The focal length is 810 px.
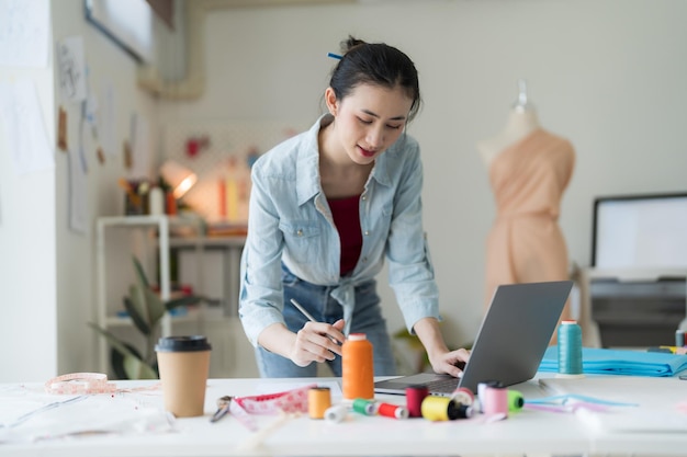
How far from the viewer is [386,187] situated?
187cm

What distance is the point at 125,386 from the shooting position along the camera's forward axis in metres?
1.60

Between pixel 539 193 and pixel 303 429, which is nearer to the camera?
pixel 303 429

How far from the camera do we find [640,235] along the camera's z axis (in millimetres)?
4129

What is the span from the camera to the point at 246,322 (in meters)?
1.71

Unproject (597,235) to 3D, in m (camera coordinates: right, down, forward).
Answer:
(1.33, 0.03, 4.26)

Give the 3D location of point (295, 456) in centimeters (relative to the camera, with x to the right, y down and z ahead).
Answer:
(-6, 30, 109)

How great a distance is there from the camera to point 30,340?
9.94 ft

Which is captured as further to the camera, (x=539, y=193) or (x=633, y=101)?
(x=633, y=101)

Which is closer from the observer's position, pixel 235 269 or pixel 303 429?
pixel 303 429

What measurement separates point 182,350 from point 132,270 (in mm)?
2903

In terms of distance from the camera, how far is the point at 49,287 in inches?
120

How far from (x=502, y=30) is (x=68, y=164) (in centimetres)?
247

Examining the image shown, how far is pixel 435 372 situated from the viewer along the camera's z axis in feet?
5.41

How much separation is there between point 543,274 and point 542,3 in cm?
173

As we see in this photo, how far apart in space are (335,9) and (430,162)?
1.00 metres

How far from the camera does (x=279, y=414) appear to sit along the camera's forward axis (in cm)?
125

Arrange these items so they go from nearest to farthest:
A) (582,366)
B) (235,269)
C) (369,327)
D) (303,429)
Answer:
(303,429) < (582,366) < (369,327) < (235,269)

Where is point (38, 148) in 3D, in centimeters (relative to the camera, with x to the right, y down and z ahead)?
(-113, -30, 302)

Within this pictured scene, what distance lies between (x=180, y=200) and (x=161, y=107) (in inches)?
22.1

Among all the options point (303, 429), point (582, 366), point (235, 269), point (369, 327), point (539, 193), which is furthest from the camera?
point (235, 269)

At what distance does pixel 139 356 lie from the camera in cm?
339

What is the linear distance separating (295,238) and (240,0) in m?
2.93
